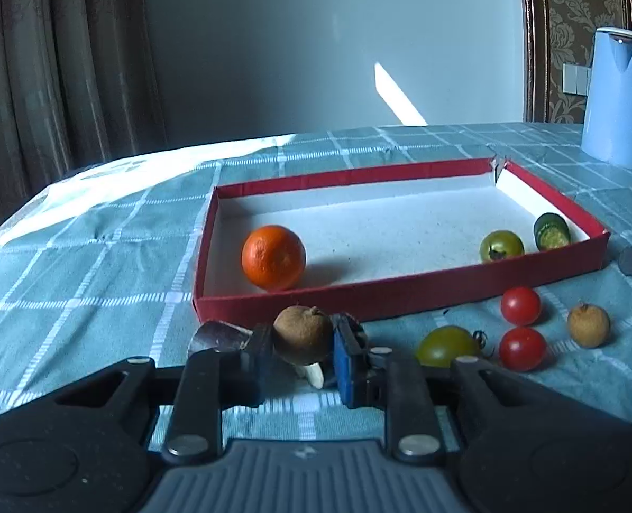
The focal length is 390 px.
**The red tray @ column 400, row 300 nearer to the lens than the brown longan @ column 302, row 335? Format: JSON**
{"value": false}

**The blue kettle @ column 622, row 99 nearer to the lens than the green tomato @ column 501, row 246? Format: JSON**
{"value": false}

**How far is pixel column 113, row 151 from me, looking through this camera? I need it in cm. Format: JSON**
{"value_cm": 109.5}

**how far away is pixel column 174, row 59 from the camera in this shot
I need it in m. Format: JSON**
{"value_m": 1.160}

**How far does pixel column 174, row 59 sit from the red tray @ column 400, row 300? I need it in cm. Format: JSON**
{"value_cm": 127.2}

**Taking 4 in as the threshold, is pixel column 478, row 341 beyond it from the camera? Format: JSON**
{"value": true}

